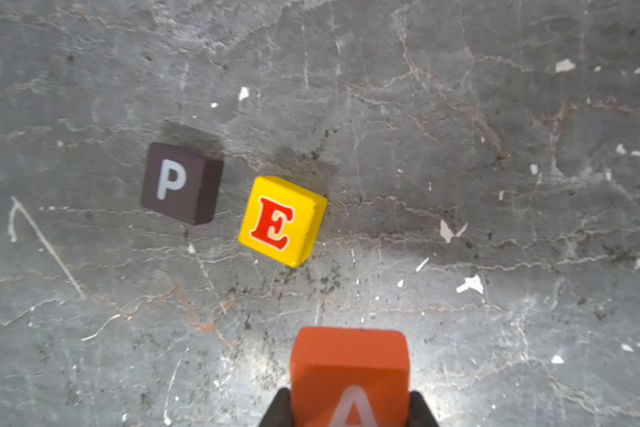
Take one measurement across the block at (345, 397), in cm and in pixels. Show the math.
Actual size ≈ 2.9 cm
Edge pixels: (291, 396), (408, 400)
Size in the image = √((408 - 291)² + (400 - 396)²) = 117 px
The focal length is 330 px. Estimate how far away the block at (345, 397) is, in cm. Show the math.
Distance from the camera = focal length · actual size / size in the image = 330 · 2.9 / 117 = 8.2 cm
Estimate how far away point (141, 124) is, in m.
0.166
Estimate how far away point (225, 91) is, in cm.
15.5
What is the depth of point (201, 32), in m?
0.154
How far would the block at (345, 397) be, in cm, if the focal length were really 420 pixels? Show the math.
Distance from the camera = focal length · actual size / size in the image = 420 · 2.9 / 117 = 10.4 cm
